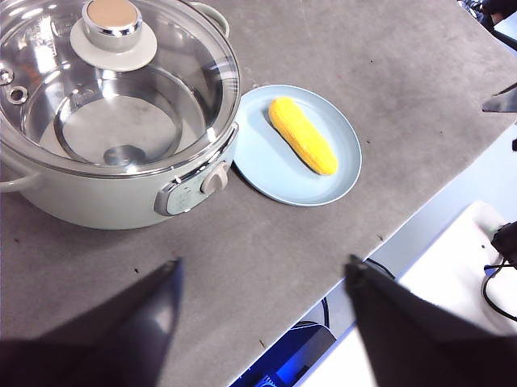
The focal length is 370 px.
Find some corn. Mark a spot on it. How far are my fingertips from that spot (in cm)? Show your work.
Where the fingertips would meet: pixel (264, 267), depth ≈ 13.3 cm
Corn: pixel (293, 125), depth ≈ 50.8 cm
Forward = object depth - fingertip depth = 50.8 - 13.3 = 37.5 cm
Right of the fingertips ≈ 4.1 cm
Down from the fingertips ≈ -12.2 cm
Distance = √(forward² + right² + down²) = √(37.5² + 4.1² + (-12.2)²) = 39.6 cm
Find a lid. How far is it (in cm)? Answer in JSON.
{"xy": [79, 116], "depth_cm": 42.8}
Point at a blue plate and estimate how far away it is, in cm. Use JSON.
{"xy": [268, 163], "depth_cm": 50.4}
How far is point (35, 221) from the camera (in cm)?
39.8
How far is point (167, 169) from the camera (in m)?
0.320
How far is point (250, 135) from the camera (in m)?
0.515
